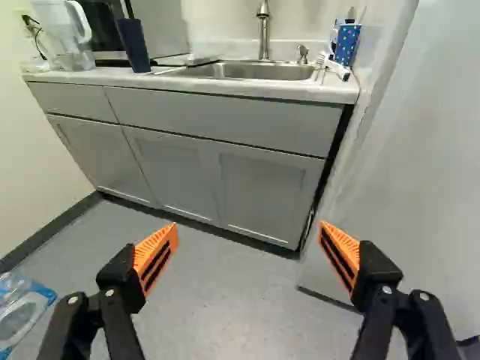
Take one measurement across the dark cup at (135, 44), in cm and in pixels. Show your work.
Actual size: about 7.4 cm
Opposite edges: (124, 48), (145, 42)
Size in pixels = sqrt((145 - 124)^2 + (48 - 42)^2) = 22 px
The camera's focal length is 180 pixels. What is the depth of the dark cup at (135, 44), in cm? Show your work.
Depth = focal length * actual size / size in pixels = 180 * 7.4 / 22 = 60.5 cm
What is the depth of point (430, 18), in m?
0.235
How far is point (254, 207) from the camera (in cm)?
82.4
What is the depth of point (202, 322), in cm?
72.3
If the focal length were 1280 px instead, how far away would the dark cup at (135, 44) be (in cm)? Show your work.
Depth = focal length * actual size / size in pixels = 1280 * 7.4 / 22 = 430.5 cm
